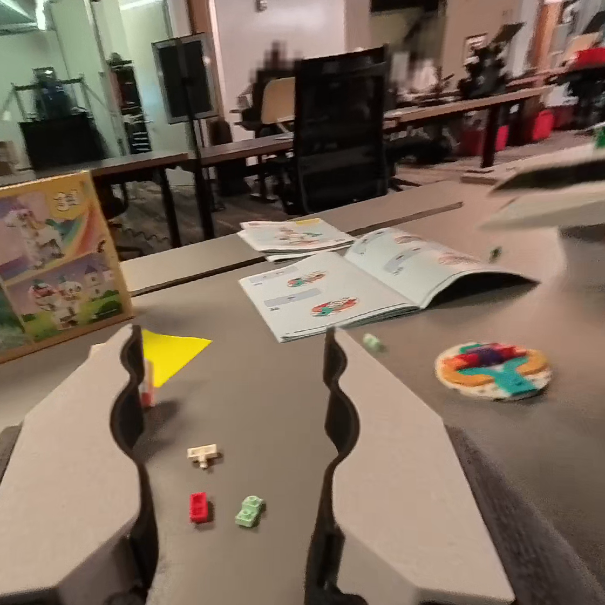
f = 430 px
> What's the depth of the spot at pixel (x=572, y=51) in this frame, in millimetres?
5700
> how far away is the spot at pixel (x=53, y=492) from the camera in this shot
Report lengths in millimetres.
66
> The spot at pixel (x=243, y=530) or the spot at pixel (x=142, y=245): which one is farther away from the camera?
spot at pixel (x=142, y=245)
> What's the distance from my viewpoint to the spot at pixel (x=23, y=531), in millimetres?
59
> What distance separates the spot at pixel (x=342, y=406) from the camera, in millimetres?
104
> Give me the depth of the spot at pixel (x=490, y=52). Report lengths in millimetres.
3339
